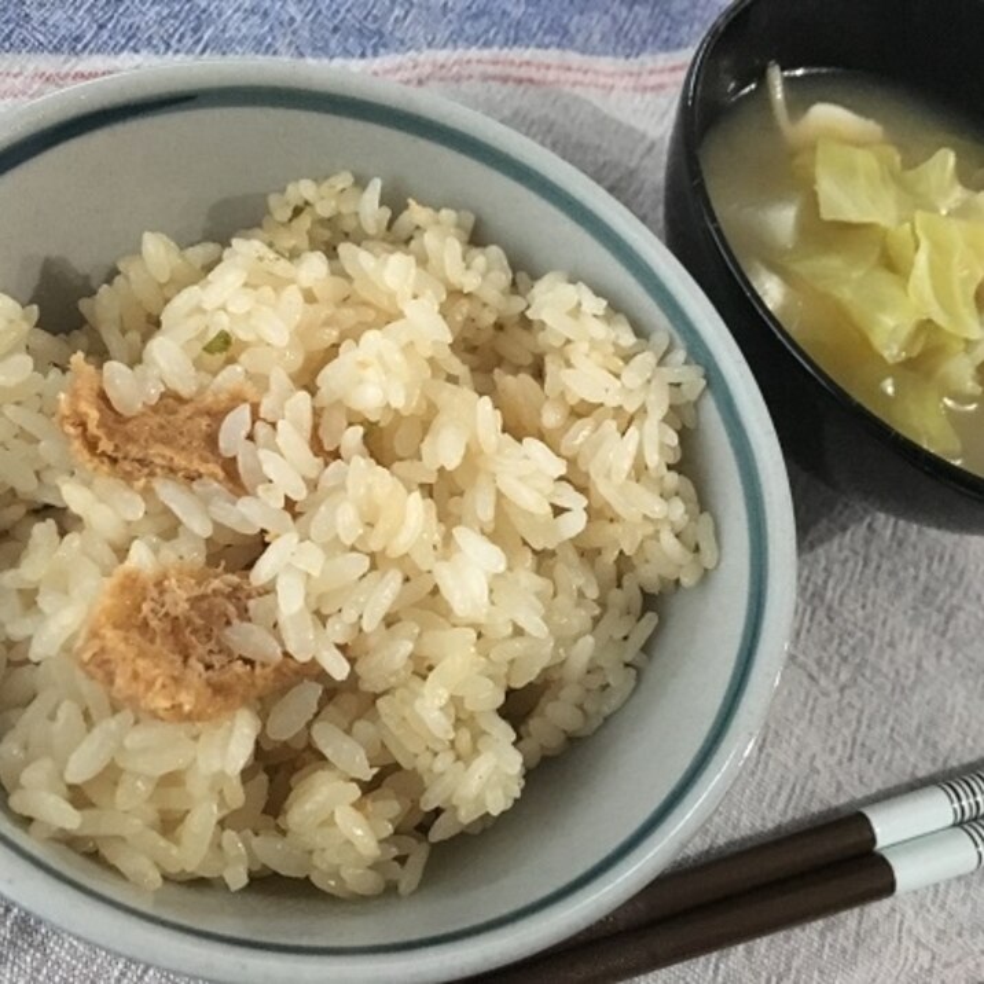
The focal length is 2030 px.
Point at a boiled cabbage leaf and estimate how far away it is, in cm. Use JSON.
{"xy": [858, 184], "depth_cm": 37.4}
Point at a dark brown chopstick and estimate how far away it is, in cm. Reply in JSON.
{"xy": [737, 874], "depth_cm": 32.9}
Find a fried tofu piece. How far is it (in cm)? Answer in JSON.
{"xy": [179, 645], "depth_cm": 28.5}
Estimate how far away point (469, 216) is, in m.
0.336
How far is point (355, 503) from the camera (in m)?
0.297
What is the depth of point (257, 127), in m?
0.327
